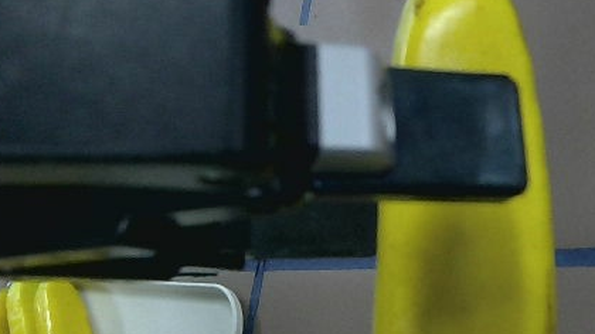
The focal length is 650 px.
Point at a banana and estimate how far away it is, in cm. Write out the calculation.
Pixel: (463, 295)
Edges: (378, 228), (551, 228)
Size in the image = 551 − 378 = 173 px
Physical size ≈ 3.4 cm
Depth = focal length × physical size ÷ size in the image = 650 × 3.4 ÷ 173 = 12.8 cm
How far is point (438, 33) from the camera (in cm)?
13.4
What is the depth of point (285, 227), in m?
0.15
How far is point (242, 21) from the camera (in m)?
0.09
